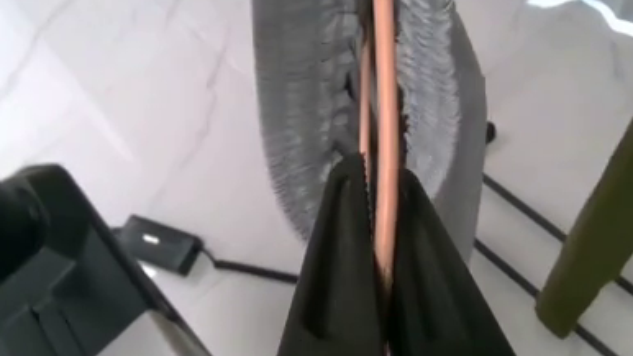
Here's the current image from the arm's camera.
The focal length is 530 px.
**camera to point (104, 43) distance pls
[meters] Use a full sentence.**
From where the picture was taken, point (104, 43) is about 1.76 meters away.

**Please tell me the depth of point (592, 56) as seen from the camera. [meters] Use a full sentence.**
Point (592, 56) is at a depth of 1.41 meters.

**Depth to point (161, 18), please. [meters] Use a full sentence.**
The distance from the camera to point (161, 18) is 1.78 meters.

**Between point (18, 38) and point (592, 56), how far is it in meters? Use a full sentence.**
The straight-line distance between point (592, 56) and point (18, 38) is 1.84 meters.

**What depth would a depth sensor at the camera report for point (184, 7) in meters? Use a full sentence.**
From where the picture was taken, point (184, 7) is about 1.79 meters away.

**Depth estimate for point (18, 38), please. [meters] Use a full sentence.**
The depth at point (18, 38) is 1.86 meters.

